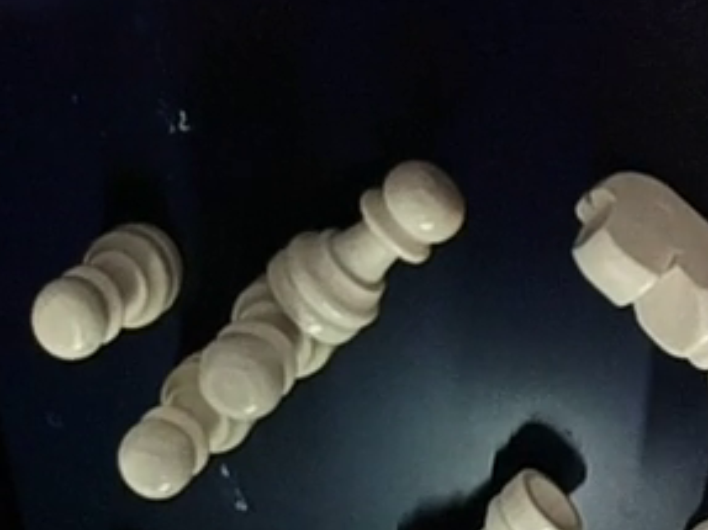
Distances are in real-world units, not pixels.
(1) Please give distance of pixel (228, 70) from pixel (294, 255).
Solution: 30 millimetres
(2) Please give distance of pixel (255, 449) from pixel (87, 124).
Solution: 60 millimetres
(3) Please give distance of pixel (104, 513) from pixel (205, 146).
Solution: 74 millimetres
(4) Distance of pixel (294, 255) from camera < 260 millimetres? True or false?
Solution: True
(5) Quick one: depth of pixel (255, 449)?
Solution: 140 millimetres
